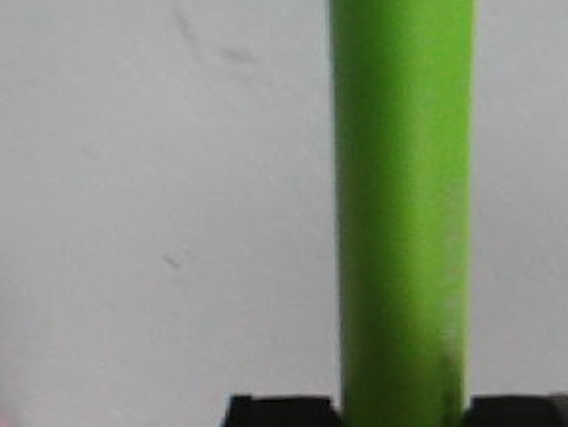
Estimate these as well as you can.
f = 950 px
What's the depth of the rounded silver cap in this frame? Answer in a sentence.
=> I can't spot any rounded silver cap.
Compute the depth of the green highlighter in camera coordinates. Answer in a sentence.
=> The green highlighter lies at roughly 9.6 centimeters from the camera.
